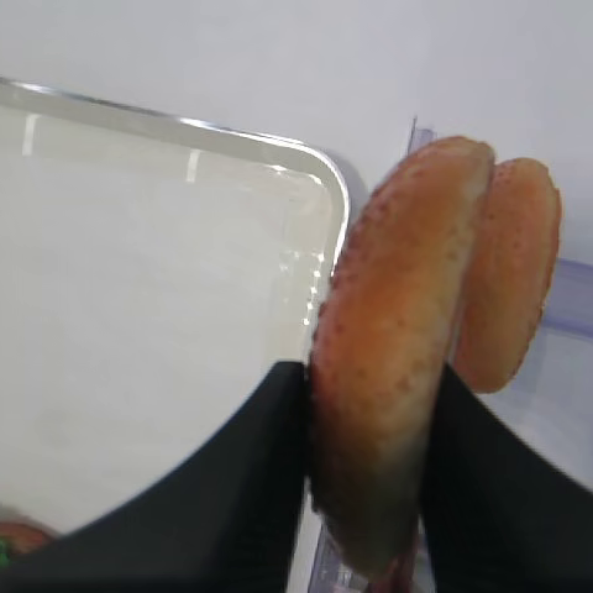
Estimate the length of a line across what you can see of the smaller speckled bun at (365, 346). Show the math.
Actual size ≈ 2.4 cm
Edges: (315, 336), (442, 363)
Size in pixels = √((442 - 315)² + (363 - 336)²) = 130 px
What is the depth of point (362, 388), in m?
0.10
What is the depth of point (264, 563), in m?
0.08
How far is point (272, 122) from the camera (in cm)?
30.2
